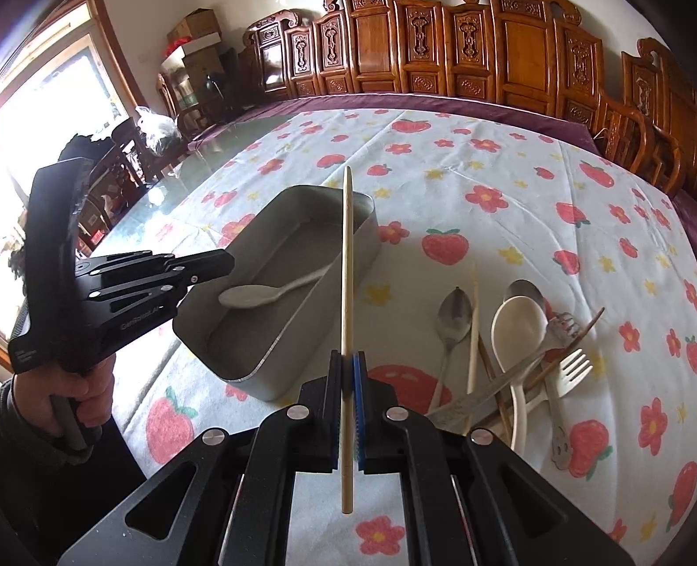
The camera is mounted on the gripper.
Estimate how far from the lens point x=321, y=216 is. 31.6 cm
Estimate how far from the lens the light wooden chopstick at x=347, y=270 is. 14.2 cm
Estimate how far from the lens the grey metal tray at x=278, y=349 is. 17.6 cm
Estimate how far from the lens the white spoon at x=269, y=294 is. 26.1 cm
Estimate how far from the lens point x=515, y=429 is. 13.4 cm
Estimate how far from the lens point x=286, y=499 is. 4.9 cm
